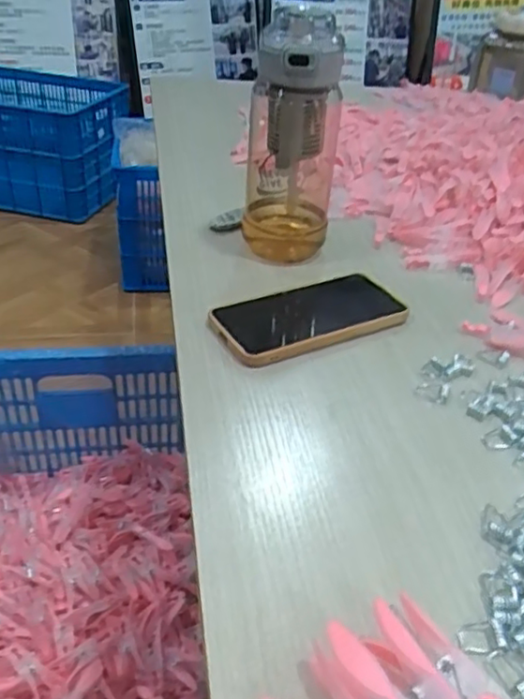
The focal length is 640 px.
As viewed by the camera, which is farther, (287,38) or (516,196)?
(516,196)

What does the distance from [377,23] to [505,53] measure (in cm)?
140.7

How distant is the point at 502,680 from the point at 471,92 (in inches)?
41.86

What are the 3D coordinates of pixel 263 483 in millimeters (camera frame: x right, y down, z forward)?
(1, 80, 385)

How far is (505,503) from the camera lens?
383 millimetres

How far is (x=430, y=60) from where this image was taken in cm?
231.7

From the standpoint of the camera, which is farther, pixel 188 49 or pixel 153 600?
pixel 188 49

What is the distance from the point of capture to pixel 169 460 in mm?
1135

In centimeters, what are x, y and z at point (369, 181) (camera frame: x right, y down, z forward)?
(13.1, -20.4, 77.4)

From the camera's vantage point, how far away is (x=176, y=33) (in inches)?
103.85

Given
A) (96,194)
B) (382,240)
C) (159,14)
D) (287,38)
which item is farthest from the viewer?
(159,14)

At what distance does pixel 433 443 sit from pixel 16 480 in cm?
85.7

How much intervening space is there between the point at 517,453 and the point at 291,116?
327 mm

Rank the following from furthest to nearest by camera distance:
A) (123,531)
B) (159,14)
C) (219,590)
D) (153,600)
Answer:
(159,14) → (123,531) → (153,600) → (219,590)

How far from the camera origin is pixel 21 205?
2.264 meters

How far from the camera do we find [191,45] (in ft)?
8.704

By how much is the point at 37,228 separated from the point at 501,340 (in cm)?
195.1

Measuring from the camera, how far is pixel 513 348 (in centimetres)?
50.6

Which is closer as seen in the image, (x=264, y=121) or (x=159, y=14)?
(x=264, y=121)

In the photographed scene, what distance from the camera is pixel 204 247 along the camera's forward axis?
24.17 inches

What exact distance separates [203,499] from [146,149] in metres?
1.552

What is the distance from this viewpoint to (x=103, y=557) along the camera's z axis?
856 mm

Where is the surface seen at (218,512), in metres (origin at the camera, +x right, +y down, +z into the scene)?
(-0.025, 0.093, 0.365)
